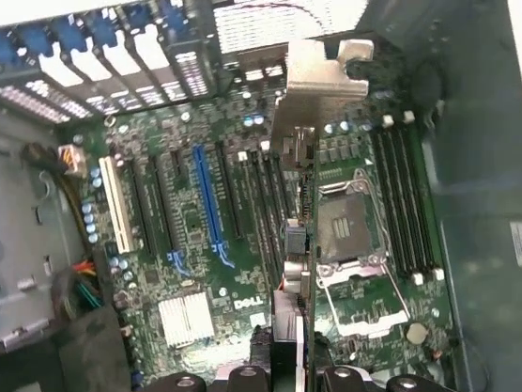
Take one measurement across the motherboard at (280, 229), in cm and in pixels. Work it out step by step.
Real span ~ 30.6 cm
Edge pixels: (107, 273), (428, 193)
Span in pixels = sqrt((428 - 107)**2 + (273 - 193)**2) = 331 px
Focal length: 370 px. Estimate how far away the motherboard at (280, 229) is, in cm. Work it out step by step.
Distance = focal length * real span / span in pixels = 370 * 30.6 / 331 = 34.2 cm
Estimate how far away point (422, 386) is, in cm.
9.8
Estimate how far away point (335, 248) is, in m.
0.35
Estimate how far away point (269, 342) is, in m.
0.14
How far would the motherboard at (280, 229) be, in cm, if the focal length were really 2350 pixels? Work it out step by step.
Distance = focal length * real span / span in pixels = 2350 * 30.6 / 331 = 217.3 cm
